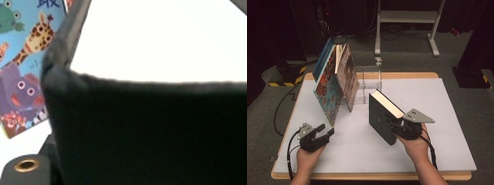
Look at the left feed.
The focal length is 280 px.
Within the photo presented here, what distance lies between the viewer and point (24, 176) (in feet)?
0.238

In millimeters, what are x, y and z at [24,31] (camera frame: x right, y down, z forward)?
(-112, -68, 321)

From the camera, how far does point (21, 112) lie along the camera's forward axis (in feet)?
1.144

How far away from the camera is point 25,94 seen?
1.135 ft

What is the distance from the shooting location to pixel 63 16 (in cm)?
35.1

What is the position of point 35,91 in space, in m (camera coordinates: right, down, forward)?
(-0.110, -0.001, 0.354)

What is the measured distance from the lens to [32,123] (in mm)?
366

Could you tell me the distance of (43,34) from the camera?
338 mm

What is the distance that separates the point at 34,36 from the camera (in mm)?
331

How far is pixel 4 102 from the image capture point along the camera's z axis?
1.084ft

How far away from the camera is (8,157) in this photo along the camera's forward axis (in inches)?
12.69

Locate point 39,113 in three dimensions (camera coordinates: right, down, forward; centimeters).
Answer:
(-11.0, 2.7, 36.7)
